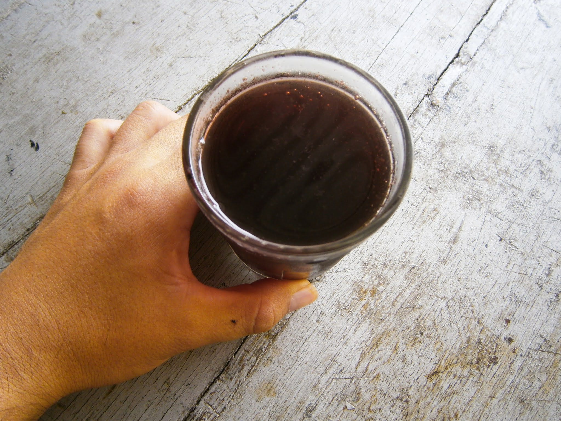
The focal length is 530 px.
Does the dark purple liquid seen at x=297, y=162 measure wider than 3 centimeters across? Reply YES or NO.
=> YES
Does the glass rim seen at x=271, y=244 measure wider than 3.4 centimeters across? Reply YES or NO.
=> YES
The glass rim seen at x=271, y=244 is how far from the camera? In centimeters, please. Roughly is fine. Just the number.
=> 16
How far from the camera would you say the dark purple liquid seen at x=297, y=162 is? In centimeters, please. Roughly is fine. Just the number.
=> 19
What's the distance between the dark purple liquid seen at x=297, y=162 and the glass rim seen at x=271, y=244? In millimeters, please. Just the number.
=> 39
